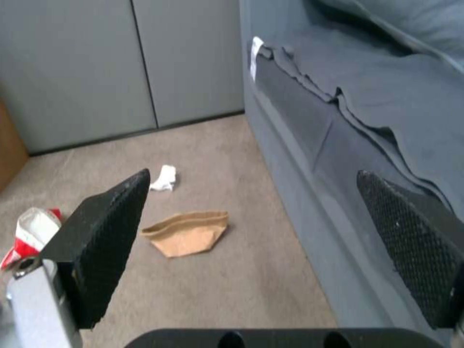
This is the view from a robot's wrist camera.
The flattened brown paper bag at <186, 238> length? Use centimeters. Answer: Approximately 20.5 cm
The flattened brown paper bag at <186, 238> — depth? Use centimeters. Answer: Approximately 60.1 cm
